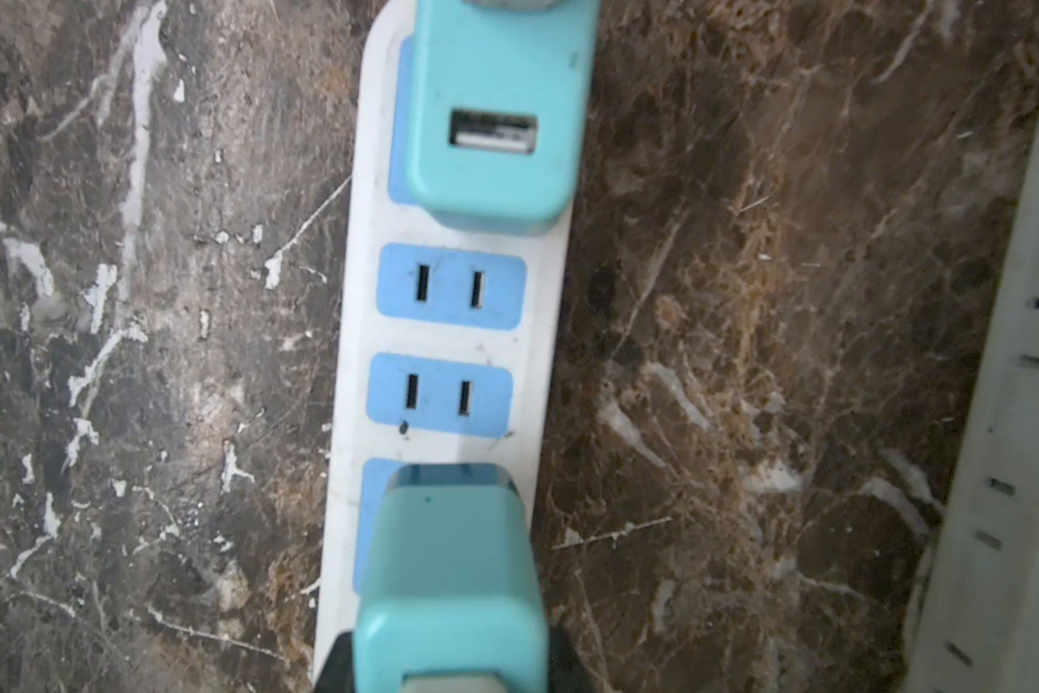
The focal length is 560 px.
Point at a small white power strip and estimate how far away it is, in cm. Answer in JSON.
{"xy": [446, 340], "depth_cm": 12.8}
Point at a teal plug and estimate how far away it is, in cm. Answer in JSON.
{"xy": [453, 607], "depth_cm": 7.0}
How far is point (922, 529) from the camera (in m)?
0.154
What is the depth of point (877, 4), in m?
0.139
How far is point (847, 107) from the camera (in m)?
0.142
